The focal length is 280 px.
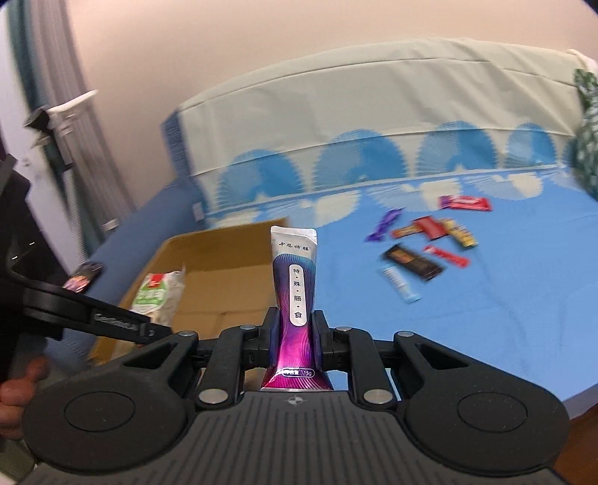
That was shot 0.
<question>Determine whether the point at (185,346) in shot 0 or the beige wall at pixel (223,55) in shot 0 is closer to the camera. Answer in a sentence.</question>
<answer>Pretty sure it's the point at (185,346) in shot 0.</answer>
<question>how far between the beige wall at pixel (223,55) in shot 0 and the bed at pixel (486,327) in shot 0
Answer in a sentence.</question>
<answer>It's about 40.4 in.</answer>
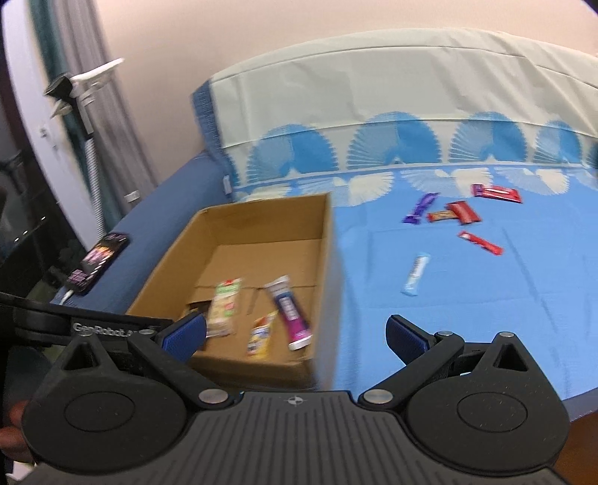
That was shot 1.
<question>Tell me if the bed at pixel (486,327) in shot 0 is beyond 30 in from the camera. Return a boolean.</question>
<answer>False</answer>
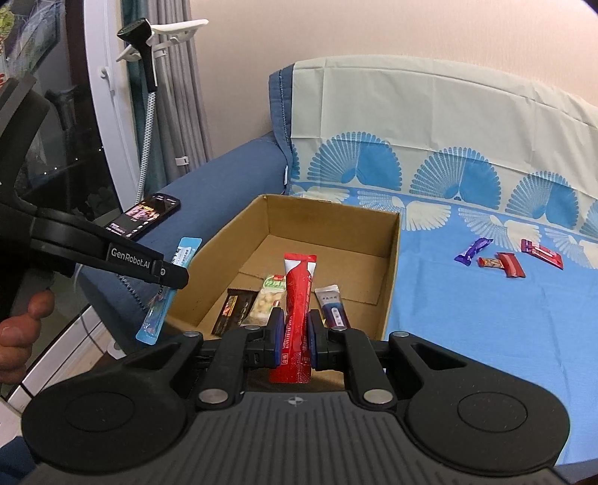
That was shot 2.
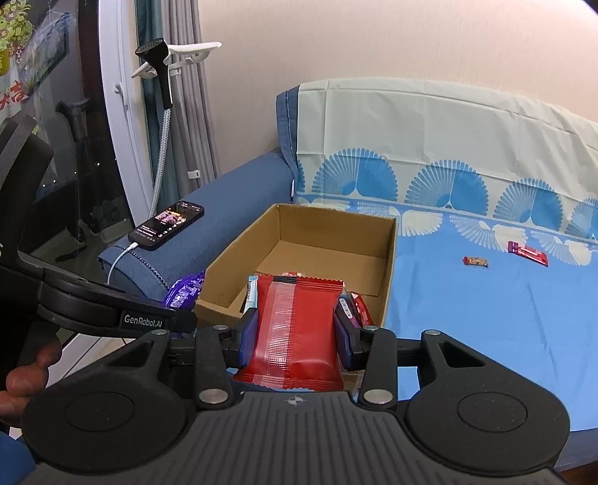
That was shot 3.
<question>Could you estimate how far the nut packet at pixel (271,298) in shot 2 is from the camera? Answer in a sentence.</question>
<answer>The camera is 17.0 in from the nut packet at pixel (271,298) in shot 2.</answer>
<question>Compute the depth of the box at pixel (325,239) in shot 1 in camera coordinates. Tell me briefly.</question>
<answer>Somewhere near 15.5 in.</answer>
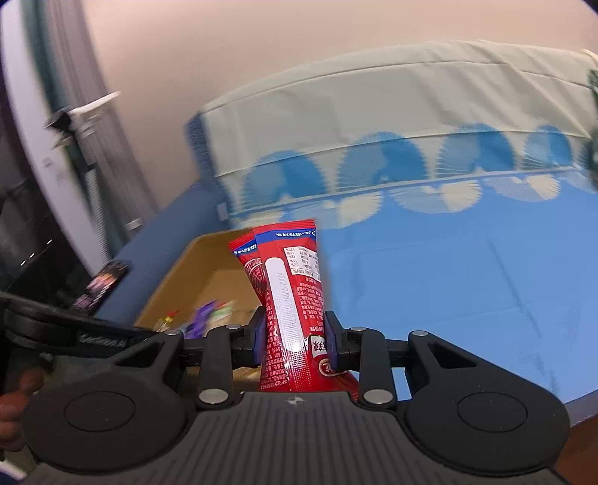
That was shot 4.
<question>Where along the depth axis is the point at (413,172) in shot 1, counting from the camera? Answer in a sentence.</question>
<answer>The point at (413,172) in shot 1 sits about 28.4 in away.</answer>
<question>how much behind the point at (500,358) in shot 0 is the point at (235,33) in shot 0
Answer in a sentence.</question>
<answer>My estimate is 16.0 in.</answer>
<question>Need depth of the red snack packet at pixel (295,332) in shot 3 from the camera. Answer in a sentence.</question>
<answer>It's about 5.1 in away.</answer>
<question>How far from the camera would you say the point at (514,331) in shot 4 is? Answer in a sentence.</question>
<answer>I'd say 13.0 in.</answer>
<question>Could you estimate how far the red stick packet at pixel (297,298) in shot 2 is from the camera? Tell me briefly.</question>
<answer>Roughly 6.0 in.</answer>
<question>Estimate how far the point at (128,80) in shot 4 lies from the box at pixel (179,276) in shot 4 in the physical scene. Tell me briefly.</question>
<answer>About 38.1 in, straight-line.</answer>
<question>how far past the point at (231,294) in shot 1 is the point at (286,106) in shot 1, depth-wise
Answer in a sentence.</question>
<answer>The gap is 10.2 in.</answer>
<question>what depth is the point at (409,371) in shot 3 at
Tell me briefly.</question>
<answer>Looks like 14.4 in.</answer>
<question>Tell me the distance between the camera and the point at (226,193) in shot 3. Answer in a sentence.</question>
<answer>It's 26.2 in away.</answer>
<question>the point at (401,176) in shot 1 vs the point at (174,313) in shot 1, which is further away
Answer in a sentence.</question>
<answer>The point at (401,176) in shot 1 is deeper.</answer>
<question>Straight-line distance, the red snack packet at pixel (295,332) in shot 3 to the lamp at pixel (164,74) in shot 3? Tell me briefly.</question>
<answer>Somewhere around 38.1 in.</answer>
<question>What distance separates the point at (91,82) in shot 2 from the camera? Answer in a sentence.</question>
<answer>I'd say 29.4 in.</answer>
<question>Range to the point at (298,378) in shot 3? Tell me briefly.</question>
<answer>Approximately 4.4 in.</answer>
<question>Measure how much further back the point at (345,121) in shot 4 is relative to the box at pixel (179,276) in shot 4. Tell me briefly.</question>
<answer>Close to 7.0 in.</answer>
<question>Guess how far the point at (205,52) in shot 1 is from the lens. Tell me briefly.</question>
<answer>30.3 in from the camera.</answer>
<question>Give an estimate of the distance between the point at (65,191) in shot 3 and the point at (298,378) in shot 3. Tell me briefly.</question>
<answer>Roughly 60.9 in in a straight line.</answer>
